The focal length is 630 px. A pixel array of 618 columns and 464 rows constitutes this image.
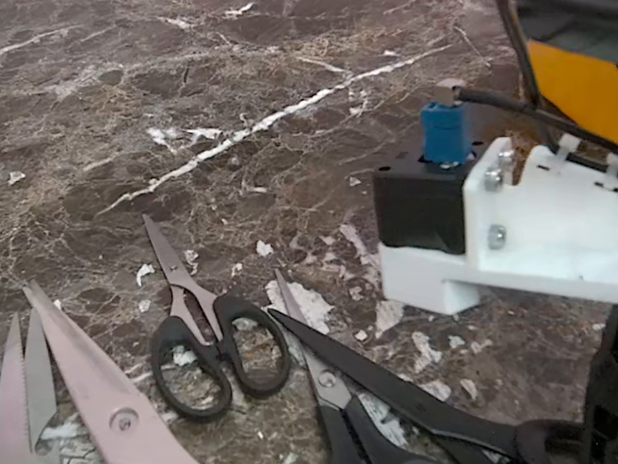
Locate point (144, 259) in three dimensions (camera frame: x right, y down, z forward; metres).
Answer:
(-0.084, 0.013, 0.307)

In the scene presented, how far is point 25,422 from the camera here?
0.237 meters

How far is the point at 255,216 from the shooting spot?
33.5 centimetres

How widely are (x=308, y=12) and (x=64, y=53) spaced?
7.19 inches

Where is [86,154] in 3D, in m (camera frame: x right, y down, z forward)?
(-0.131, -0.042, 0.354)

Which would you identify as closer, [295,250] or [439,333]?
[439,333]

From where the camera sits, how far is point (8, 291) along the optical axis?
285mm

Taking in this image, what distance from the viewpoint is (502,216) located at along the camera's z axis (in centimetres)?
19.4

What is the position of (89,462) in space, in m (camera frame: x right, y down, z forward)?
(-0.087, 0.084, 0.238)

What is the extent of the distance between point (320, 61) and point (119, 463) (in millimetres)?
292

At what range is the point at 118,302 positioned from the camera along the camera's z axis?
28.8cm

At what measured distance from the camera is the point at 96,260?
30.3cm

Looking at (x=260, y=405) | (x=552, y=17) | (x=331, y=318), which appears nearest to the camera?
(x=552, y=17)

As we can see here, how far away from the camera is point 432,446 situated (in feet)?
0.856

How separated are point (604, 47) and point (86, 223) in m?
0.266

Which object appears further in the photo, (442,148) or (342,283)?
(342,283)

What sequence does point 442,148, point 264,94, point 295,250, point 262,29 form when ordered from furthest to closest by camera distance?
point 262,29
point 264,94
point 295,250
point 442,148

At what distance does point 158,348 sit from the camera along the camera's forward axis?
270mm

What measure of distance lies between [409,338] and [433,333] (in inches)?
0.46

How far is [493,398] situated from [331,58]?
0.250 m

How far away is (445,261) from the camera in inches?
7.75

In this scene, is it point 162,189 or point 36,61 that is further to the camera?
point 36,61

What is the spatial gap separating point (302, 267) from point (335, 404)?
7.2cm
